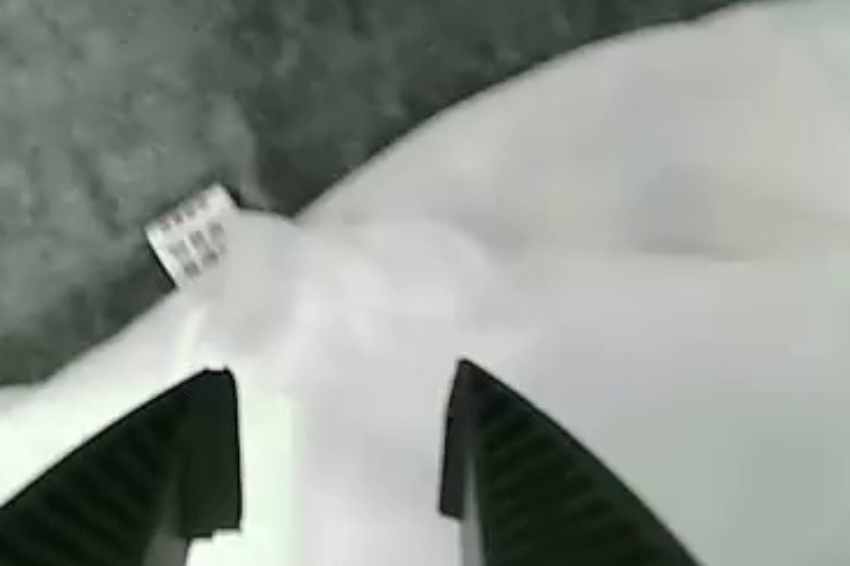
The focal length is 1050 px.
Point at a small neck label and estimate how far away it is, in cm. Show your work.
Location: (192, 238)
Edge pixels: (158, 260), (237, 210)
Size in pixels = sqrt((237 - 158)**2 + (260 - 210)**2) = 93 px
Actual size ~ 1.4 cm
Distance = focal length * actual size / size in pixels = 1050 * 1.4 / 93 = 15.8 cm
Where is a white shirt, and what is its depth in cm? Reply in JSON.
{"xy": [678, 278], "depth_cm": 16.2}
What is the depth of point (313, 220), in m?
0.16
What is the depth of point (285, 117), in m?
0.15
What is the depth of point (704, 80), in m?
0.15
